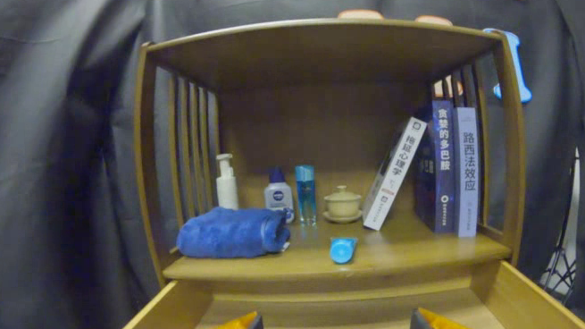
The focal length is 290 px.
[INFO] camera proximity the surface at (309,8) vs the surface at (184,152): The surface at (184,152)
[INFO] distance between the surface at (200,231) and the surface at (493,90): 86 cm
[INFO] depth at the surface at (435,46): 41 cm
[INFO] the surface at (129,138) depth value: 73 cm
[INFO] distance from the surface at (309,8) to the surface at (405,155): 59 cm
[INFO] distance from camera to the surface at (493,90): 69 cm
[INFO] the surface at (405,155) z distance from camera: 51 cm
